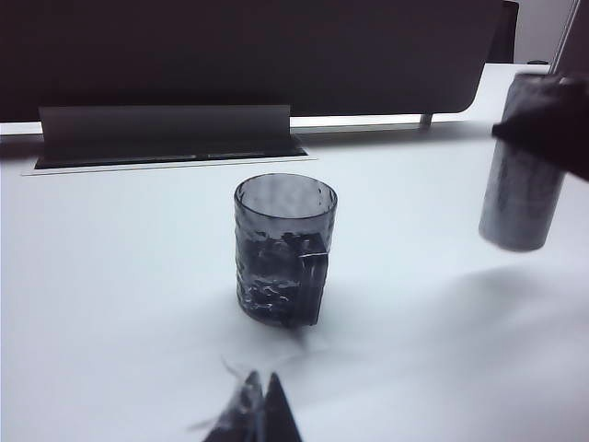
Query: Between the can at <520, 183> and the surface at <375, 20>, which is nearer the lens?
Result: the can at <520, 183>
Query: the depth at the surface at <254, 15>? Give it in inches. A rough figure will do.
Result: about 24 inches
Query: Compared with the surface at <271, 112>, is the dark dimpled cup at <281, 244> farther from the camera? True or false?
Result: false
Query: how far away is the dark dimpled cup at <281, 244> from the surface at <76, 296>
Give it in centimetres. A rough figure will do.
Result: about 18 centimetres
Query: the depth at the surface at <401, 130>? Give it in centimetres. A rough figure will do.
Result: about 81 centimetres
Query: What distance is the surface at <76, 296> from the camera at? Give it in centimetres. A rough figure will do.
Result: about 34 centimetres
